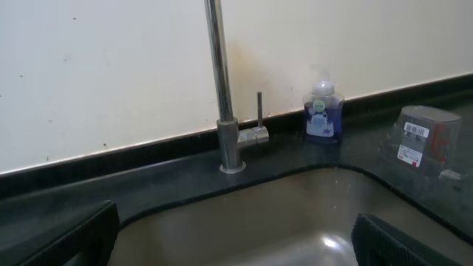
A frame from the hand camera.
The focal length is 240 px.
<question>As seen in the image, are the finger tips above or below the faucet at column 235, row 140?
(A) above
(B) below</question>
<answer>B</answer>
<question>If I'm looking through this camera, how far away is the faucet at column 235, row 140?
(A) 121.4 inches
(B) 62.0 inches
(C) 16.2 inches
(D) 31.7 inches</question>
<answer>C</answer>
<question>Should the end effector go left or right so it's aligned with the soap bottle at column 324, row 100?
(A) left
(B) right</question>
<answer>B</answer>
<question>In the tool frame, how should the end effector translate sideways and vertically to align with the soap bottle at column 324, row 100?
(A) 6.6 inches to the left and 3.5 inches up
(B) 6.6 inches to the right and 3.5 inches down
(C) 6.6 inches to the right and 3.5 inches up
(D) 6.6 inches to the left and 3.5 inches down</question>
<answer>B</answer>
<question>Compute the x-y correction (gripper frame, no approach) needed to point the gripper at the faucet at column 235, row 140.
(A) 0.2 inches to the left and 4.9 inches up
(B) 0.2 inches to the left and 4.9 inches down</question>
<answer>B</answer>
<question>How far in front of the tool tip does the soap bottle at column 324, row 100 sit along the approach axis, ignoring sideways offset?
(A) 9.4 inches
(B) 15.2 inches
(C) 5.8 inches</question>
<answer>B</answer>
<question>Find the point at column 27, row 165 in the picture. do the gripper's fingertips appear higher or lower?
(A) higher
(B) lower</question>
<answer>B</answer>
